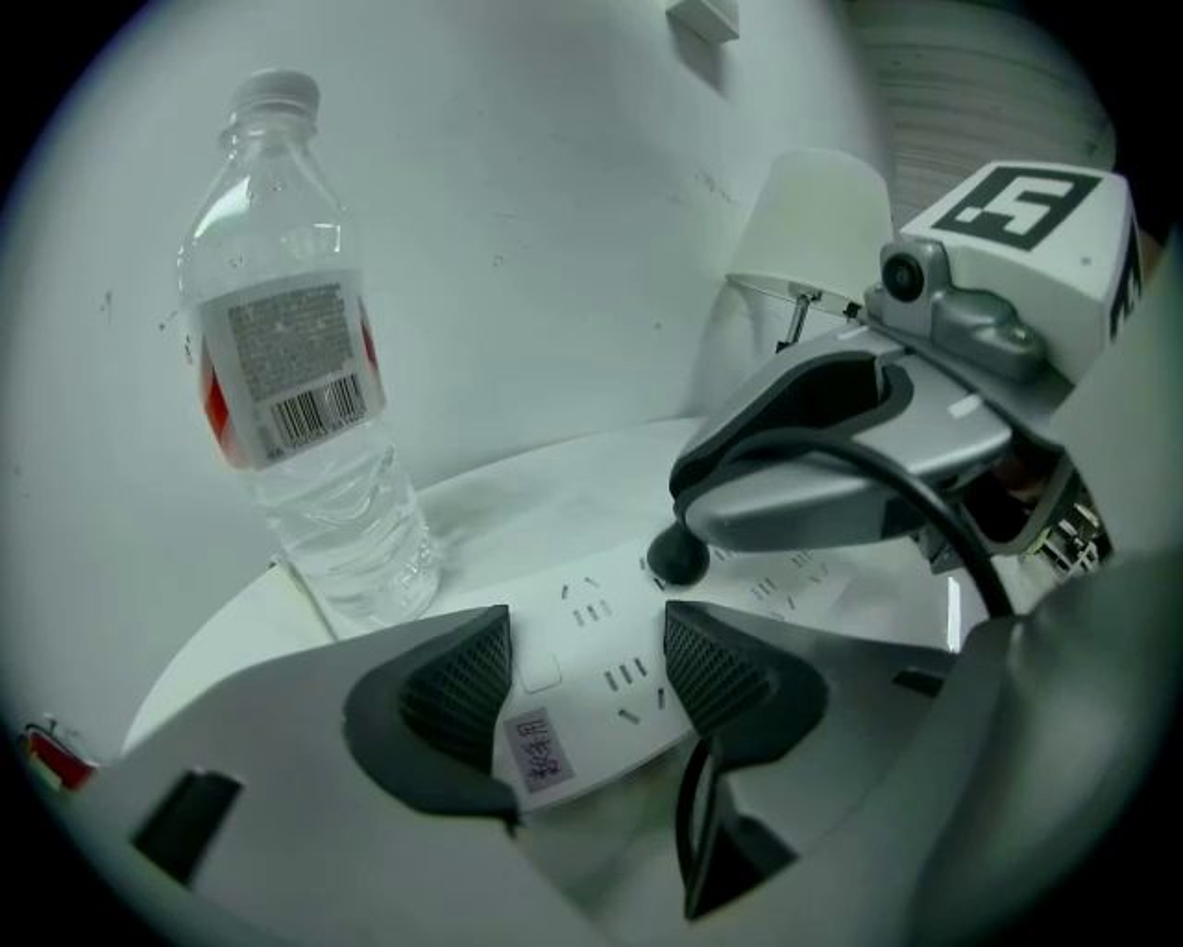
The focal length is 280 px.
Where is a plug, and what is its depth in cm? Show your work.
Pixel: (679, 553)
Edge pixels: (656, 537), (698, 579)
Span in pixels = √((698 − 656)² + (579 − 537)²) = 59 px
Real span ≈ 2.5 cm
Depth = focal length × real span ÷ span in pixels = 280 × 2.5 ÷ 59 = 11.9 cm
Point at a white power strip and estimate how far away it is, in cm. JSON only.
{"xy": [609, 648], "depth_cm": 9.5}
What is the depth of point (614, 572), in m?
0.130
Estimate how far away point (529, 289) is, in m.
0.200
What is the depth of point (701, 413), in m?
0.423
